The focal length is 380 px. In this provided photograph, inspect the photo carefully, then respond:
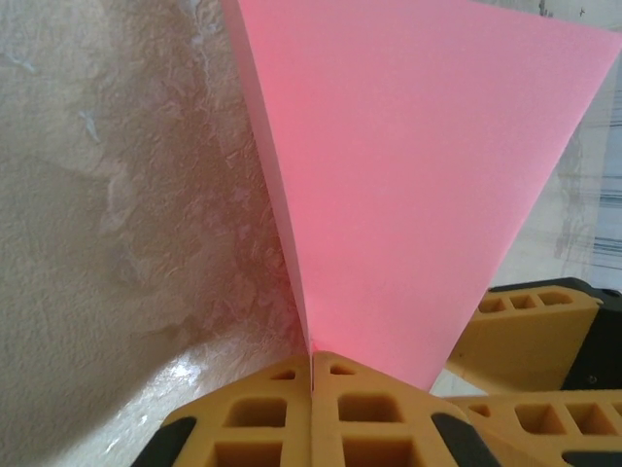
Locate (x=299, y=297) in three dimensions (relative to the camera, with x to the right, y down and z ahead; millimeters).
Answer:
(-2, 22, 125)

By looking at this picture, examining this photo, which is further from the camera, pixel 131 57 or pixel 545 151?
pixel 545 151

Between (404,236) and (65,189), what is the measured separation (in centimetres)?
10.5

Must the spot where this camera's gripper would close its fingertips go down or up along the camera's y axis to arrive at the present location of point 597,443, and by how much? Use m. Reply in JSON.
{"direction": "down", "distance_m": 0.017}

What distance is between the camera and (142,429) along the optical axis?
9.3 cm

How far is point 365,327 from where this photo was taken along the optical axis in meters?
0.132

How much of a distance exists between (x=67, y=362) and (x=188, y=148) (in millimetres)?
54

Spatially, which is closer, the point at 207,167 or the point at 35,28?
the point at 35,28

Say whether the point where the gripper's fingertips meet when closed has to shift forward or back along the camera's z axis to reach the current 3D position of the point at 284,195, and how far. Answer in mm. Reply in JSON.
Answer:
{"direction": "forward", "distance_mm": 22}

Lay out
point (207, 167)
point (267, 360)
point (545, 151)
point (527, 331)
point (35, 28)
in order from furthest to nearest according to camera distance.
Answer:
point (545, 151), point (527, 331), point (267, 360), point (207, 167), point (35, 28)

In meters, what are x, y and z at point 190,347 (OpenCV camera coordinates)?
(-0.031, 0.031, 0.100)

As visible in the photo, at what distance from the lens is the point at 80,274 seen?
79 mm

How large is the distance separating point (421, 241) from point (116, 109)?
108mm

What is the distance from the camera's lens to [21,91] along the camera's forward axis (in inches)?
2.68

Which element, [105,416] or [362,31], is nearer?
[105,416]

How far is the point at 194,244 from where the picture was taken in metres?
0.097

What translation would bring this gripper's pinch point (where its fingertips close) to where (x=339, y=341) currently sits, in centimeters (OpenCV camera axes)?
(1.0, 0.3, 3.4)

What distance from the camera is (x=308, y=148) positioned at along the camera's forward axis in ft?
0.388

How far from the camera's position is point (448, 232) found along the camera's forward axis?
14.8 centimetres

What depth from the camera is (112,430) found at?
8.8 centimetres

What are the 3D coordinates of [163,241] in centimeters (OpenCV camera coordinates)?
(-3.4, 0.3, 9.1)

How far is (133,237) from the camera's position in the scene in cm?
8.5

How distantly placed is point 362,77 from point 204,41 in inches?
2.20

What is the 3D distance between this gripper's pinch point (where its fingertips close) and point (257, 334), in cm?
2.7

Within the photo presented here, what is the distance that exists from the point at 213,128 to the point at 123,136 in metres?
0.022

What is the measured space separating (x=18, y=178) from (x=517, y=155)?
0.580ft

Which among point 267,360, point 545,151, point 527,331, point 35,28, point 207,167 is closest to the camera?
point 35,28
